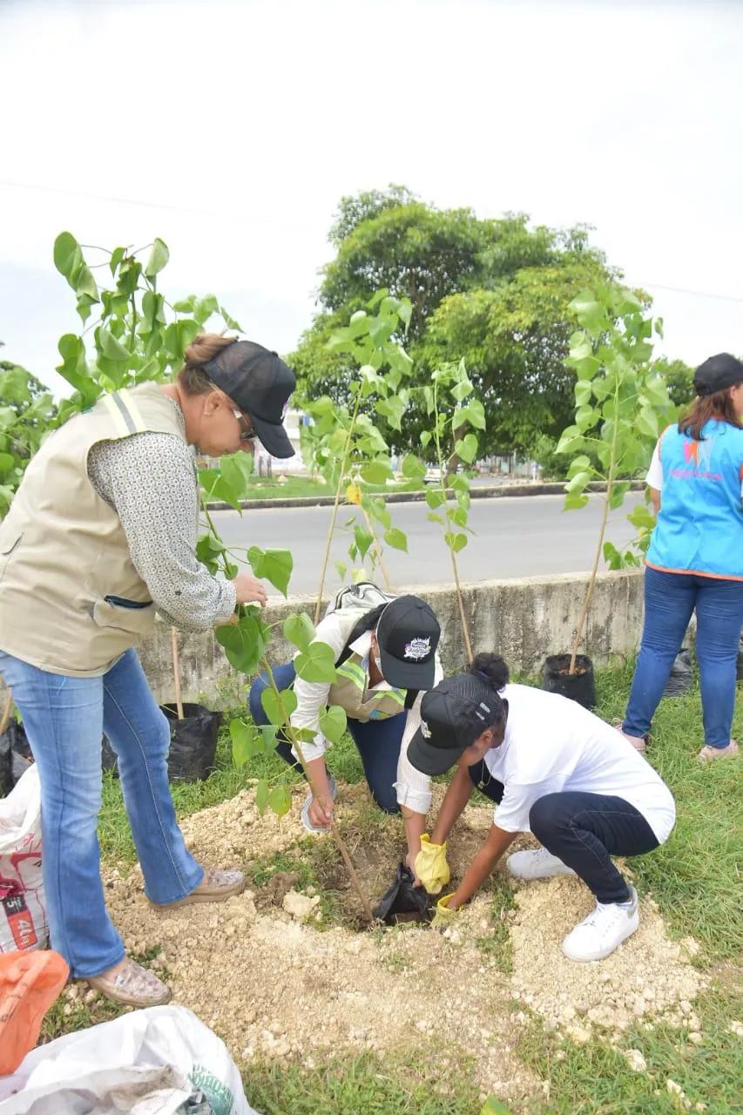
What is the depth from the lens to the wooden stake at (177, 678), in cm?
270.5
